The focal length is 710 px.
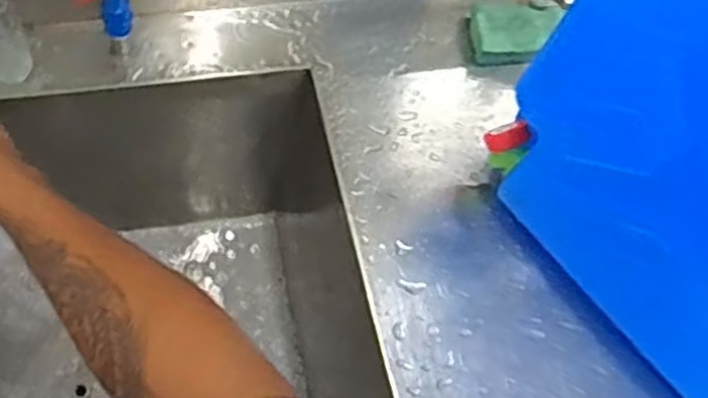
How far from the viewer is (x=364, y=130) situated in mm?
743

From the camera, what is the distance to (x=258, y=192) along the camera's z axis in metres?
1.013

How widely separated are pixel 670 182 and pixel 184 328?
1.202ft

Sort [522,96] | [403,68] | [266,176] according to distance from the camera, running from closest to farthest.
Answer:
[522,96] → [403,68] → [266,176]

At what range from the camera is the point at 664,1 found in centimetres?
48.9

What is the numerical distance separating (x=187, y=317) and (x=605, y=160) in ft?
1.197

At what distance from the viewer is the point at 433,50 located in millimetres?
814

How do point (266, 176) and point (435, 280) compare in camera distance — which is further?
point (266, 176)

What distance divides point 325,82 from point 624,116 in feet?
1.005

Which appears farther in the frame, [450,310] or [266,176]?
[266,176]

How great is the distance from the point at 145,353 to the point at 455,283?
38.1cm

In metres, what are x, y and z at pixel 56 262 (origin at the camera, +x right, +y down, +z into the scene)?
(-0.175, 0.038, 0.398)

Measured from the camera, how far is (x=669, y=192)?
56.1cm

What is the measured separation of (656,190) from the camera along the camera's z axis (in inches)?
22.47

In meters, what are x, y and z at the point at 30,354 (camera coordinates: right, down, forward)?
(-0.434, 0.210, 0.907)

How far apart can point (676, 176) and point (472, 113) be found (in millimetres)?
269

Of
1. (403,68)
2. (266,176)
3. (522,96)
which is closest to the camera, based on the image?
(522,96)

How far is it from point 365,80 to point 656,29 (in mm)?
326

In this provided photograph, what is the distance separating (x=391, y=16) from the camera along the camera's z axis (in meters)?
0.821

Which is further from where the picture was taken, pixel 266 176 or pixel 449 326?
pixel 266 176

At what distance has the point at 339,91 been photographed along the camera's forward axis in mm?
757

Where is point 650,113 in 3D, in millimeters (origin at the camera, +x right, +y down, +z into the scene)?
(195, -60, 534)

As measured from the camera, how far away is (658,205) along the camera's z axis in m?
0.579
